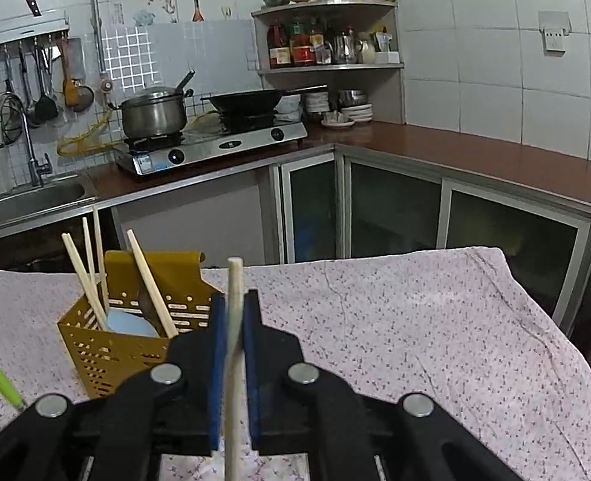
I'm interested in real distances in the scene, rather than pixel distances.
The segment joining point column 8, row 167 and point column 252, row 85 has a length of 4.2 ft.
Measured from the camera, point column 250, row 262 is 5.0 ft away.
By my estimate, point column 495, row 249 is 2.1 ft from the camera.
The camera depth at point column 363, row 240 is 5.3 ft.
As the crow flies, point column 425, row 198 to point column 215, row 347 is 4.2 ft.
